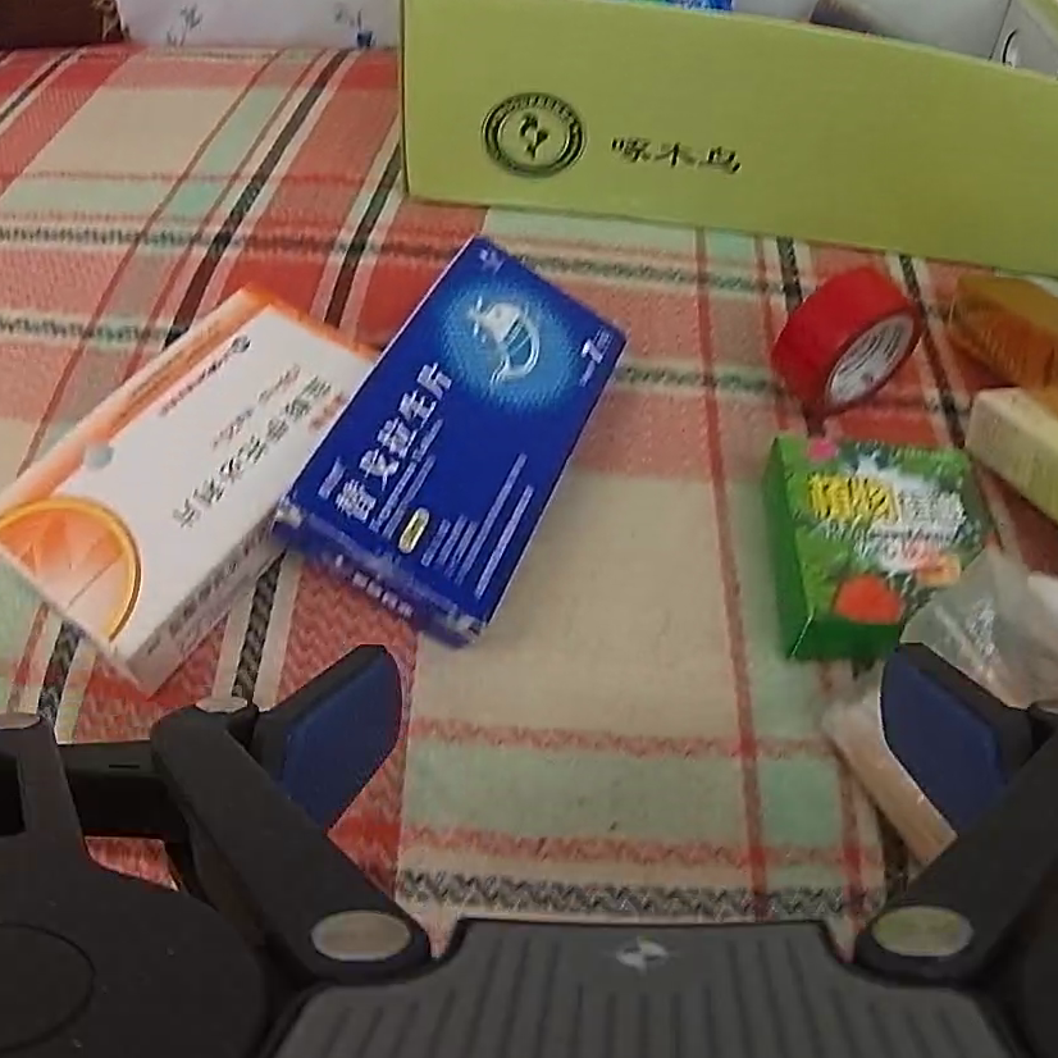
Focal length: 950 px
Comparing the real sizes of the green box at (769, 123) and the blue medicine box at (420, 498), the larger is the green box.
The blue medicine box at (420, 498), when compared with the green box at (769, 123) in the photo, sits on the left.
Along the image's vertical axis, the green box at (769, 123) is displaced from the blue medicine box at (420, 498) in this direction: up.
